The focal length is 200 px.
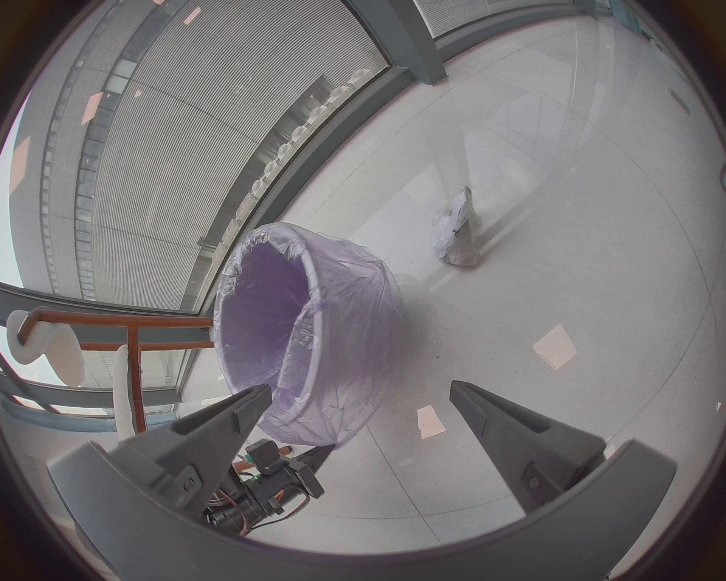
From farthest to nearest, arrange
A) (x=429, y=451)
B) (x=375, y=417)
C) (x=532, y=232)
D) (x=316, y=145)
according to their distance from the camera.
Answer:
(x=316, y=145), (x=375, y=417), (x=429, y=451), (x=532, y=232)

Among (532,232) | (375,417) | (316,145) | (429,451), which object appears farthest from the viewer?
(316,145)

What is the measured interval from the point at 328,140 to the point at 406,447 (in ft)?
2.570

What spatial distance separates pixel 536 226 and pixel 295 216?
0.597 m

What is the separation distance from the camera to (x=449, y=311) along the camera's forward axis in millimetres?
315

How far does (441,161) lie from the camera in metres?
0.342

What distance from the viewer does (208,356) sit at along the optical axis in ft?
2.845

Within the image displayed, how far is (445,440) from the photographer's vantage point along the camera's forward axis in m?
0.290

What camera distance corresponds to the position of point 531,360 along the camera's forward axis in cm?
23.8

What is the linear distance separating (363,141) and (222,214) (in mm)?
528

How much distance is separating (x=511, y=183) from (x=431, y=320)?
288mm

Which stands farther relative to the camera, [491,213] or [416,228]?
[416,228]

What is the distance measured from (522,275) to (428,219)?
0.194 m

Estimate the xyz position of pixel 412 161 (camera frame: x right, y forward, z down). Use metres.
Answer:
(0.110, 0.377, -0.284)

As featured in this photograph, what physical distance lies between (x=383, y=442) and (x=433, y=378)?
7.38 inches

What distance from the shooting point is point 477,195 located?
303 mm

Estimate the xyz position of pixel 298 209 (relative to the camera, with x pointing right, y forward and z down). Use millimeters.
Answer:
(-193, 560, -249)

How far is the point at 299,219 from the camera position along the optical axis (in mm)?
551

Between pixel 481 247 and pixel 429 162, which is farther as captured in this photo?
pixel 429 162

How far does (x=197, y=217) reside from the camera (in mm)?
526

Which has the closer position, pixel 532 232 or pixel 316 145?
pixel 532 232

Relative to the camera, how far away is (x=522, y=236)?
10.20 inches

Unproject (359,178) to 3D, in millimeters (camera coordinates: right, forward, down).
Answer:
(-6, 448, -279)
